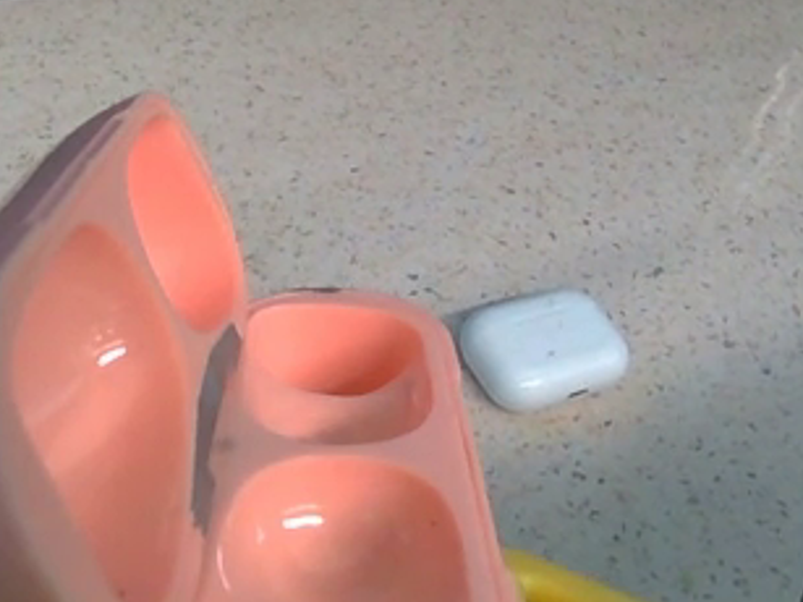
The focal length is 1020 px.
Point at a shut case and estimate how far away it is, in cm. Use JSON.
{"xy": [545, 349], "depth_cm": 37.0}
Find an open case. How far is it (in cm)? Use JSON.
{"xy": [268, 553], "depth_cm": 6.7}
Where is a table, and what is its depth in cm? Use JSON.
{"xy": [736, 187], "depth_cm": 48.9}
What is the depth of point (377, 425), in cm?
8.1
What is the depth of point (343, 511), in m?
0.070
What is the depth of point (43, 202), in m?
0.067
